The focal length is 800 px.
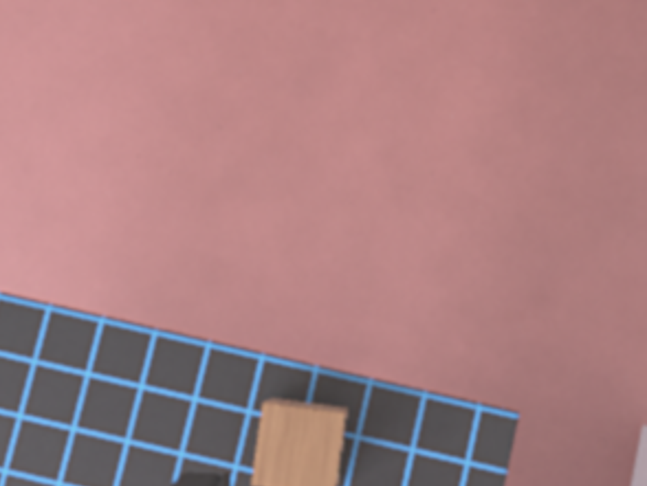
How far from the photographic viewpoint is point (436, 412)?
0.49 m

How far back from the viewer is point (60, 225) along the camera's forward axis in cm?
127.7

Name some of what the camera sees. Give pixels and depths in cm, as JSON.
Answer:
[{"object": "block", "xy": [300, 447], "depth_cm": 44.5}]

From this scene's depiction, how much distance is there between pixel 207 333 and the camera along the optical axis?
4.061 feet

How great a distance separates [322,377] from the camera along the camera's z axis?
0.50 metres

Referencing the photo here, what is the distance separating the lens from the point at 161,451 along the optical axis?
496 mm
